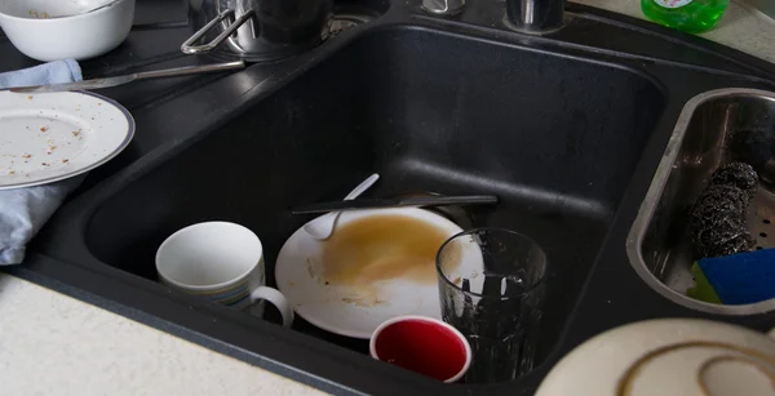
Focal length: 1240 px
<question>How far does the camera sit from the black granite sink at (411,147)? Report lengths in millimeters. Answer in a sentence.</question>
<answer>The distance between the lens and the black granite sink at (411,147) is 1249 millimetres.</answer>
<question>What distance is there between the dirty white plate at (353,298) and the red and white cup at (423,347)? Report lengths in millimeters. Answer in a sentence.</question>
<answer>A straight line from the dirty white plate at (353,298) to the red and white cup at (423,347) would be 184 millimetres long.</answer>
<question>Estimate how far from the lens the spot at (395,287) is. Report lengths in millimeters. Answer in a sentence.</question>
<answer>The camera is separated from the spot at (395,287) by 1069 millimetres.</answer>
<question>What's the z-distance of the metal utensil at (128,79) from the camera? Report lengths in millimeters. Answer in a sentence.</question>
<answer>The distance from the camera to the metal utensil at (128,79) is 1088 millimetres.</answer>
